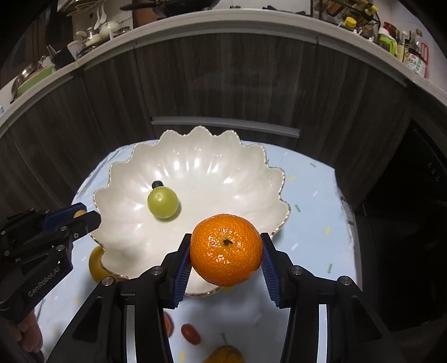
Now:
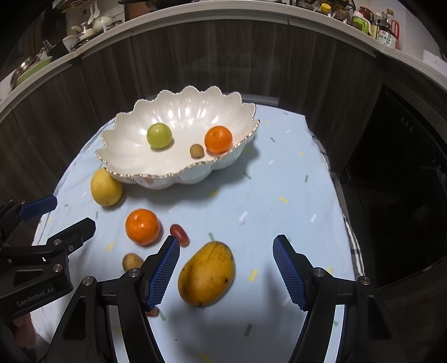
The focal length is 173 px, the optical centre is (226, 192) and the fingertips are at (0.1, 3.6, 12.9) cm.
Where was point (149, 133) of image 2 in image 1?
[149, 201]
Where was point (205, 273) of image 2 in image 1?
out of view
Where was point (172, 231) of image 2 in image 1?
[183, 331]
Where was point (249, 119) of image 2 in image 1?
[275, 189]
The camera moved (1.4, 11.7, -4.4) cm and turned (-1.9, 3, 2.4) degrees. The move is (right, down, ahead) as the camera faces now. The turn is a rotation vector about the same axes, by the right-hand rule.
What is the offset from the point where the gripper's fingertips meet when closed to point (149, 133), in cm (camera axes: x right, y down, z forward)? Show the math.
In image 1: (149, 201)
Lens distortion: too large to triangulate
Depth by eye ~ 27.5 cm
Right of the camera ~ -13.9 cm
Down from the camera ~ -10.6 cm
Offset = (right, down, depth) - fingertips = (-13.9, -10.6, 27.5) - (0.1, 3.6, 12.9) = (-14.0, -14.2, 14.6) cm
Between the fingers? no
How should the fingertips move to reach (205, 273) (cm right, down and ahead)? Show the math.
In image 1: out of view, so can't triangulate
Depth by eye ~ 14.8 cm
Right of the camera ~ -1.9 cm
Down from the camera ~ 7.5 cm
Offset = (right, down, depth) - fingertips = (-1.9, 7.5, 14.8) - (0.1, 3.6, 12.9) = (-2.0, 3.9, 1.9) cm
Between the fingers? no
